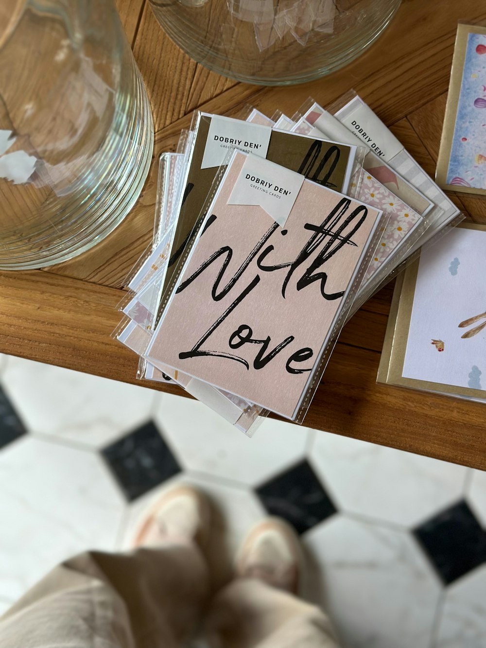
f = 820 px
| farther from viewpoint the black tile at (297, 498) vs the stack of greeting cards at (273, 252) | The black tile. |
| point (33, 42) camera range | 45.4 cm. |
